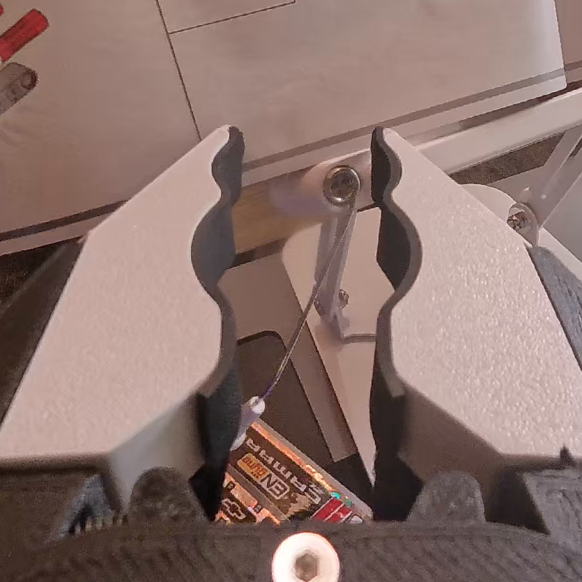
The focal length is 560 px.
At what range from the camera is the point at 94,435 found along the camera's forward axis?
0.070m

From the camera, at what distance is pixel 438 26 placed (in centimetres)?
14.6

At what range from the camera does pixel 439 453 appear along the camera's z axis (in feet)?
0.240

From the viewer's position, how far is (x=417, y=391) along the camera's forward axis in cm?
7.4

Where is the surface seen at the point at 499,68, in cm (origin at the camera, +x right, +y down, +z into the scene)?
(6.2, -6.6, 15.3)

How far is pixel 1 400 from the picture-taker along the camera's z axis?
7.4 centimetres

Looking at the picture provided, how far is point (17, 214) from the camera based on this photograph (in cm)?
14.7

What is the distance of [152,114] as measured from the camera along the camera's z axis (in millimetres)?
137

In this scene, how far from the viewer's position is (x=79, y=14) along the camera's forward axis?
127 millimetres

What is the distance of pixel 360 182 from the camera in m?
0.152
